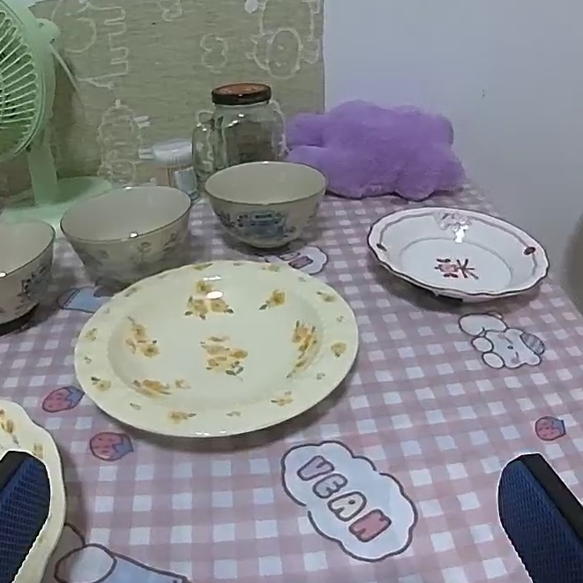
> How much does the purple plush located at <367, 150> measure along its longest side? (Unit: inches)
Roughly 8.3in at its longest.
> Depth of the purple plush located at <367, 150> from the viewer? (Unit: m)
It's 0.641m away.
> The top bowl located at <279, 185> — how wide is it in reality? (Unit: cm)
About 10.1cm, judging by the image.
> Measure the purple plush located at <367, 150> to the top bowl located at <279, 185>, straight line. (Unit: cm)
It's about 13.8cm.
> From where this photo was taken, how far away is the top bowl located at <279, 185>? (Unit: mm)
I'd estimate 581mm.
